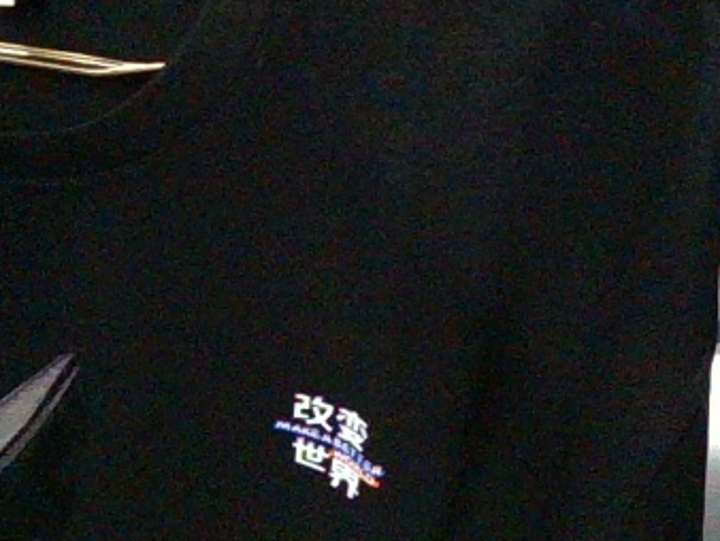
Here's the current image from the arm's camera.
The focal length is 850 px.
[request] Estimate depth: the black T-shirt at pixel (x=309, y=201).
[reply] 25.2 cm
[request] distance from the black T-shirt at pixel (x=309, y=201) to the surface at (x=211, y=109)?
[reply] 3.9 cm
[request] how far is it the surface at (x=603, y=488) to the surface at (x=263, y=186)
[reply] 15.1 cm
[request] Tell me the distance between the surface at (x=431, y=137) and the surface at (x=606, y=484).
[reply] 13.1 cm
